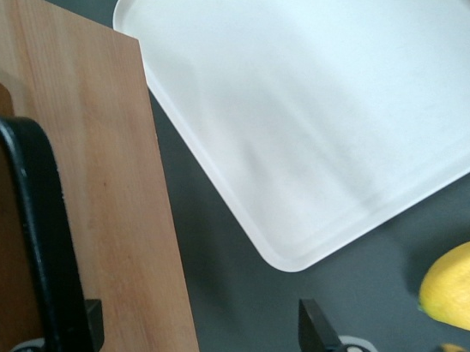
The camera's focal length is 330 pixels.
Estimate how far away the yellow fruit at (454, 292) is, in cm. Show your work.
Physical size ~ 5.8 cm
Opposite edges: (454, 247), (454, 325)
Size in the image = 325 - 247 = 78 px
Depth = focal length * physical size / size in the image = 330 * 5.8 / 78 = 24.5 cm
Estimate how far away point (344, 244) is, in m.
0.307
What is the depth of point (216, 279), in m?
0.392
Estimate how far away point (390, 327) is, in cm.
30.0
